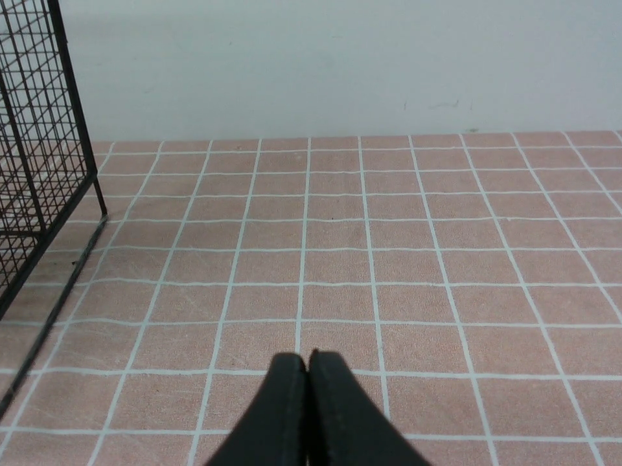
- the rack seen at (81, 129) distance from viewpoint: 0.468 meters
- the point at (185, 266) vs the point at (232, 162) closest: the point at (185, 266)
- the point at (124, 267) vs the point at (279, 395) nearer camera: the point at (279, 395)
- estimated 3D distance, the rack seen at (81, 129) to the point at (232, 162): 0.153 meters
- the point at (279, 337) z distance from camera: 0.377 meters
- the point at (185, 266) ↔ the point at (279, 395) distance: 0.358 meters
